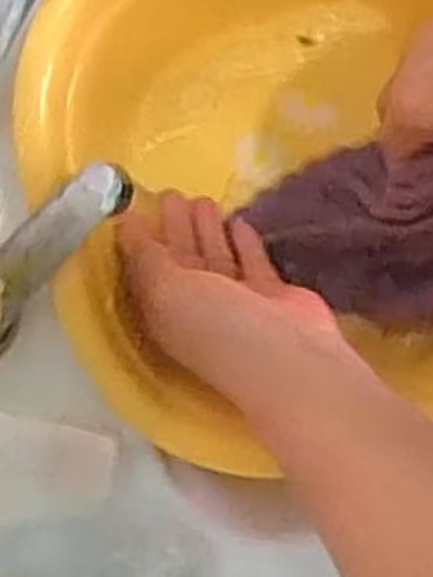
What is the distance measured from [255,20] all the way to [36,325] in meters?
0.202

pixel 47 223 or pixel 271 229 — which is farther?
pixel 271 229

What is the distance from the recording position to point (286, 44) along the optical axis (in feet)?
1.871

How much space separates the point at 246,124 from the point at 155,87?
0.201 ft

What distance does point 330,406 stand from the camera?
1.295 ft

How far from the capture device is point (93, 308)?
0.475 meters

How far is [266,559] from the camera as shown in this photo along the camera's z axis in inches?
18.36

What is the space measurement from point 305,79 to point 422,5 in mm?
78

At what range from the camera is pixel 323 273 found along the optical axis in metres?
0.548

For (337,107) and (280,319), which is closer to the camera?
(280,319)

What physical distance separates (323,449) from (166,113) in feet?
0.830

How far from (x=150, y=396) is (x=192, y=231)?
0.342 feet

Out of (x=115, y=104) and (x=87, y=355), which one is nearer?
(x=87, y=355)

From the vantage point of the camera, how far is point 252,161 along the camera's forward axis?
56.3 centimetres

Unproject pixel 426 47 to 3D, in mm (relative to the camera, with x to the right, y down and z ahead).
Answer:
(88, -101, 423)

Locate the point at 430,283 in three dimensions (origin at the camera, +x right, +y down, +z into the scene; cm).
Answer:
(11.1, -0.2, 52.5)

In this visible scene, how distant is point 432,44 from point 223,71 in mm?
175

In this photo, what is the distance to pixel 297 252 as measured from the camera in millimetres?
551

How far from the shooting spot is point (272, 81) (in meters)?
0.584

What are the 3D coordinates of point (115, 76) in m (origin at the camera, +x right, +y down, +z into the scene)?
(-0.054, -0.114, 0.548)

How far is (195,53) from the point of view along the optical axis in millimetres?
558
